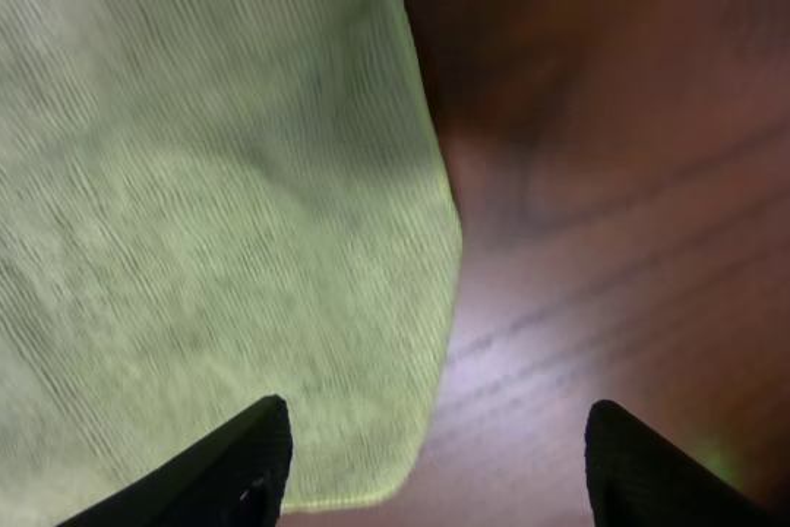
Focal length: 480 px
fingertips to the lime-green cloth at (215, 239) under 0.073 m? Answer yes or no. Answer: no
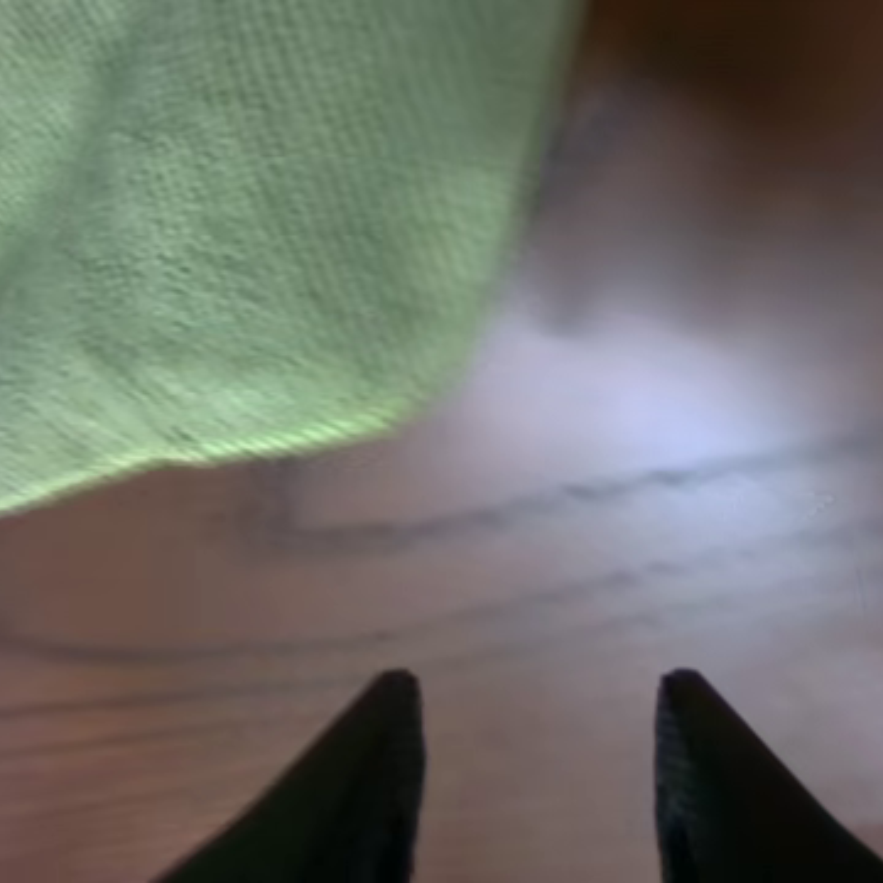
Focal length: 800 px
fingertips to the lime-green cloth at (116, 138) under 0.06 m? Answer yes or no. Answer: no
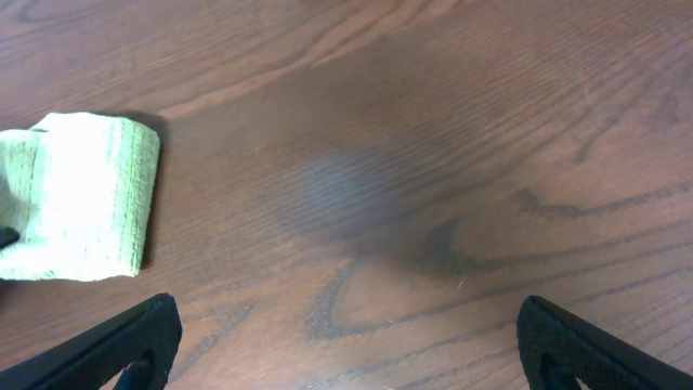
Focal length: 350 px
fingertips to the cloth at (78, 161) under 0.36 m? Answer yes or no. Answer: yes
